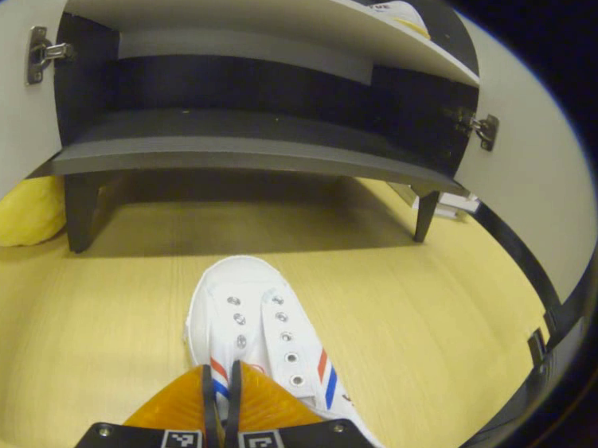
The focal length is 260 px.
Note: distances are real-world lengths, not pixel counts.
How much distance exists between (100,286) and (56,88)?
0.235m

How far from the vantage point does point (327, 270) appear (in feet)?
1.002

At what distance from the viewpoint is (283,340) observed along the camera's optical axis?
159mm

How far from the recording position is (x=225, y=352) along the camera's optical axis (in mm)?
134

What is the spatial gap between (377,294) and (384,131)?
37.5cm

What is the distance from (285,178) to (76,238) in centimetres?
37.3

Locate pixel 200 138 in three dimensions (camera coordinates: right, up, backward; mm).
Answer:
(-84, 91, -207)

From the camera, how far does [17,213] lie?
0.145m

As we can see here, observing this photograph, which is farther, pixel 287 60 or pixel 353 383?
pixel 287 60

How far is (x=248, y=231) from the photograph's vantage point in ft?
1.068

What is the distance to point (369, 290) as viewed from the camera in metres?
0.296

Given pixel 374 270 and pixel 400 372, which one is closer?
pixel 400 372

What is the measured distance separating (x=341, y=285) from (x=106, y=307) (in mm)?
257

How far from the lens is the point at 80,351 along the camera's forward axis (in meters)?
0.129

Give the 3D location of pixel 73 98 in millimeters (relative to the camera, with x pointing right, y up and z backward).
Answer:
(-216, 165, -157)

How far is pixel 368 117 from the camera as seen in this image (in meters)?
0.525

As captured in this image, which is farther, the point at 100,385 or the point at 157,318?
the point at 157,318
